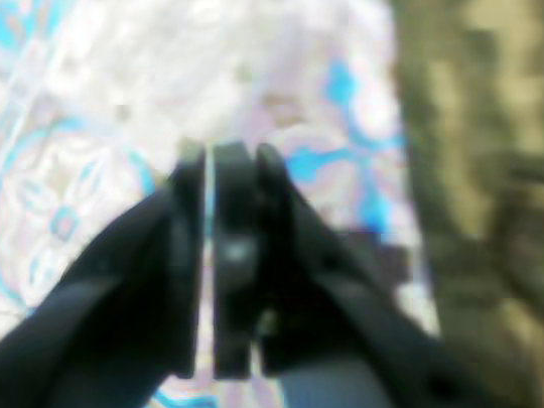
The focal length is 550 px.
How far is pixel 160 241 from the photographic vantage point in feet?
0.30

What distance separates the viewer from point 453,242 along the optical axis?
193mm

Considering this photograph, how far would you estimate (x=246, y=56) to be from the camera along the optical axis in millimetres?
214

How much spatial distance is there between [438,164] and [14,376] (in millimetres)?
161

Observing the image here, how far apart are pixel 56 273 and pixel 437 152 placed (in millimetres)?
163

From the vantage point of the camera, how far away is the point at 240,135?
0.700ft

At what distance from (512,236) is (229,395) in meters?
0.12

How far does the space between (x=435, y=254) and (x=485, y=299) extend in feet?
0.07

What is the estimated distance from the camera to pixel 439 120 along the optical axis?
194mm

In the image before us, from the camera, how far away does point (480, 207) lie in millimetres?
190

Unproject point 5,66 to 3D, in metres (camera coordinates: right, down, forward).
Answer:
(-0.122, -0.062, 0.242)

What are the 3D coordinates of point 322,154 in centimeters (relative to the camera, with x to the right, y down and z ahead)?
(1.8, -1.8, 20.6)

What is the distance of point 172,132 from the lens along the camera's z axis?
22.1cm

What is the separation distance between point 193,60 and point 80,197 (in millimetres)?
76

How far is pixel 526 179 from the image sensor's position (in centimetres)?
18.7

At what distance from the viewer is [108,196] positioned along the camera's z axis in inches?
8.95

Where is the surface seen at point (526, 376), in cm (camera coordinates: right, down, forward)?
(8.4, 5.7, 18.7)

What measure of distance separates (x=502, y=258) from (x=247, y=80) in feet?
0.37
